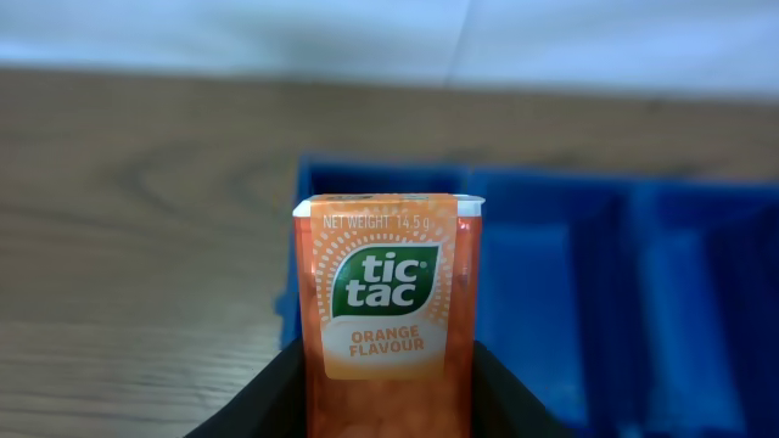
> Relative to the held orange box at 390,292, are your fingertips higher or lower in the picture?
Lower.
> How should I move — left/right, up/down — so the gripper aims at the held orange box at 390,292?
0.1 inches right and 1.1 inches up.
